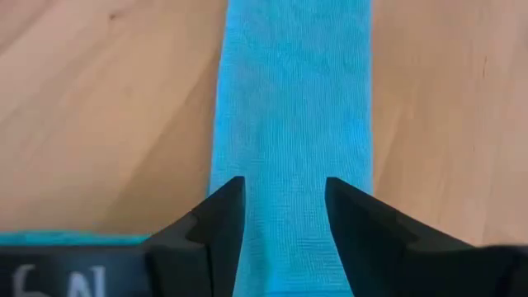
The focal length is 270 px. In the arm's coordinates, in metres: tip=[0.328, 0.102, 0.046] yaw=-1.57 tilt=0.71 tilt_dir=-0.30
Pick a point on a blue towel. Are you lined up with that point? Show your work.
Blue towel: at (294, 136)
Where the gripper would land if it went straight down: (261, 206)
Error right in the image ≈ 0.020 m
Error up in the image ≈ 0.044 m
Image right, in the arm's axes = (cos(yaw), sin(yaw)) = (cos(-1.57), sin(-1.57)) = (0.001, -1.000)
Image up, in the arm's axes = (-sin(yaw), cos(yaw)) = (1.000, 0.001)
Move = error right · image right + error up · image up = 0.020 · (0.001, -1.000) + 0.044 · (1.000, 0.001) = (0.044, -0.020) m
Goal = tip + move = (0.328, 0.102) + (0.044, -0.020) = (0.372, 0.082) m
Length of the move = √(0.044² + (-0.020)²) = 0.048 m
Lined up (within 0.02 m)? 0.048 ≥ 0.02, so no
